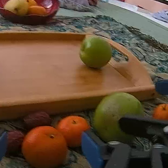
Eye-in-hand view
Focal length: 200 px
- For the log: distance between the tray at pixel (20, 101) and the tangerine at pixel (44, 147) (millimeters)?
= 68
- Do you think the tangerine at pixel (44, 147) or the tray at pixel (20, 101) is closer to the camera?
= tangerine
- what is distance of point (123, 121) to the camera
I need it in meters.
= 0.177
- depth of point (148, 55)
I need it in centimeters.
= 50.6
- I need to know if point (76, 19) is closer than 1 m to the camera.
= Yes
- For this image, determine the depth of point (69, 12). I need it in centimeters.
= 87.3
